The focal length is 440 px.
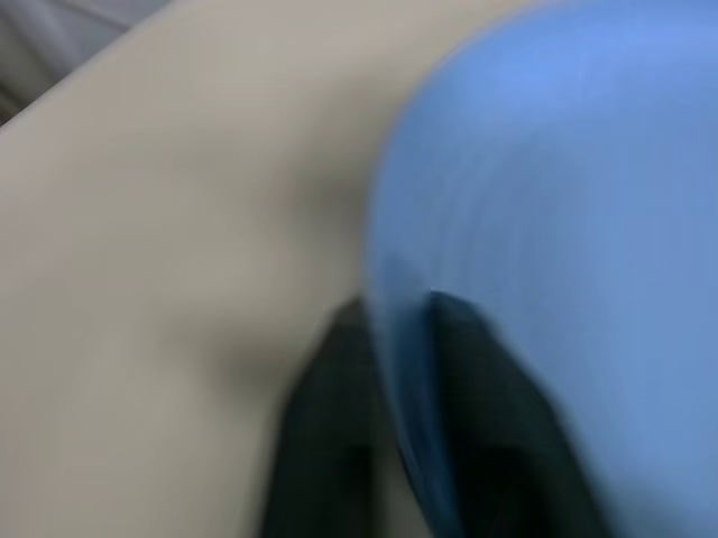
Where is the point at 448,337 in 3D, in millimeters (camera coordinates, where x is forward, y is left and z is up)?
(76, -15, -12)

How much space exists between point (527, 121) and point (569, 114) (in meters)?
0.014

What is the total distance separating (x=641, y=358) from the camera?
98 millimetres

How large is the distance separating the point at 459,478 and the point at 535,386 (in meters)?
0.019

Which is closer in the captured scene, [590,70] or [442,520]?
[442,520]

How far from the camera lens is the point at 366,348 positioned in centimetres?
7.3

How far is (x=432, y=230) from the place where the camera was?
114mm

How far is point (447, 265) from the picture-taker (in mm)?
109

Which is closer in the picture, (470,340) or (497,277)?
(470,340)

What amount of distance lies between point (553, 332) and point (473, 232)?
0.032m

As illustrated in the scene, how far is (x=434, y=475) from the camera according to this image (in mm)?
72

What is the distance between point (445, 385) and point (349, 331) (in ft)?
0.060

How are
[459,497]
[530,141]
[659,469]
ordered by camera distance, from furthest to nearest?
1. [530,141]
2. [659,469]
3. [459,497]

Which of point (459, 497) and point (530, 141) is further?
point (530, 141)

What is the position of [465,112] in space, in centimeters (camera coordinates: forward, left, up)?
(12.9, -3.1, 4.6)

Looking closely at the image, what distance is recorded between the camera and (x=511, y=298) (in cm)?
10.6

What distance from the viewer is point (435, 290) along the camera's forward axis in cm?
10.3

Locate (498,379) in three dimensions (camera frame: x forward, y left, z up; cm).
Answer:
(6.9, -2.2, -1.7)

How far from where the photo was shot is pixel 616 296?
0.349 ft

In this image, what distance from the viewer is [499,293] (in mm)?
106

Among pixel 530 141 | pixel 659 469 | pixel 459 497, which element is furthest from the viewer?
pixel 530 141

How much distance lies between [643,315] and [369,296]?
2.56 inches

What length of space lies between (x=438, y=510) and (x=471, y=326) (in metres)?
0.031
